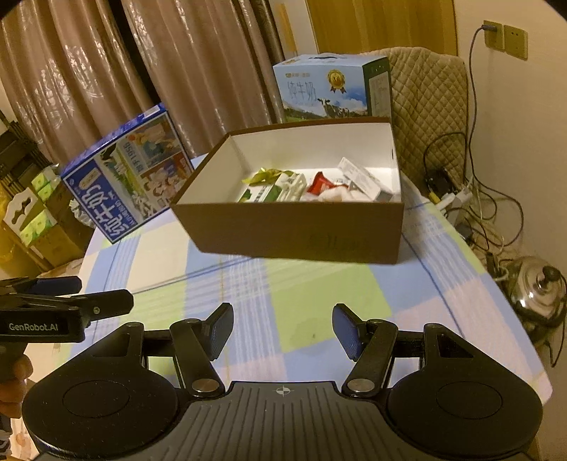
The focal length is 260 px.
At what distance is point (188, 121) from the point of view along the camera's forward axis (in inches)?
57.14

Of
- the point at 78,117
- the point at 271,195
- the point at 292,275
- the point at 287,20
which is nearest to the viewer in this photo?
the point at 292,275

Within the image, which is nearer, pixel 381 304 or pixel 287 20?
pixel 381 304

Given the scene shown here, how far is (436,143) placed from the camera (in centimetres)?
74.7

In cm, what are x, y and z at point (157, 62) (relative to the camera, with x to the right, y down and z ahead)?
(-71.9, -104.3, 111.8)

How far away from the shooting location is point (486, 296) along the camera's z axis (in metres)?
0.280

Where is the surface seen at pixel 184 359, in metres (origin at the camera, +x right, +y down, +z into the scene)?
(-0.029, 0.033, 0.068)

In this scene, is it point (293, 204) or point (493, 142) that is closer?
point (293, 204)

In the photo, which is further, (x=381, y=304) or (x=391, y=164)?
(x=391, y=164)

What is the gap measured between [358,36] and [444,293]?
0.705 metres

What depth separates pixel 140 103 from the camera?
48.81 inches

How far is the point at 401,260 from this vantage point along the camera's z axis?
36.1 centimetres

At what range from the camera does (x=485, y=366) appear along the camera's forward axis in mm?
54

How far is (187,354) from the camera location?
0.071 metres

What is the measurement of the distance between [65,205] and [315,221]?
134.4 centimetres

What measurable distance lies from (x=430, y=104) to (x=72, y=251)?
5.499ft

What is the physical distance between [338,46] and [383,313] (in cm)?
70.0

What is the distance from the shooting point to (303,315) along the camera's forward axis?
0.346 m

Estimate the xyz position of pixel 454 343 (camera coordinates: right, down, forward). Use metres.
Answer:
(0.056, 0.032, 0.069)

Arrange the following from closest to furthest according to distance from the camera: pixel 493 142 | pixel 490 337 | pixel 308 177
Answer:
pixel 490 337 → pixel 308 177 → pixel 493 142

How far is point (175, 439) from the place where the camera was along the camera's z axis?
0.125 feet

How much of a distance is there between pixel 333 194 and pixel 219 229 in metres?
0.188

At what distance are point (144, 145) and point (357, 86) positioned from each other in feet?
1.530
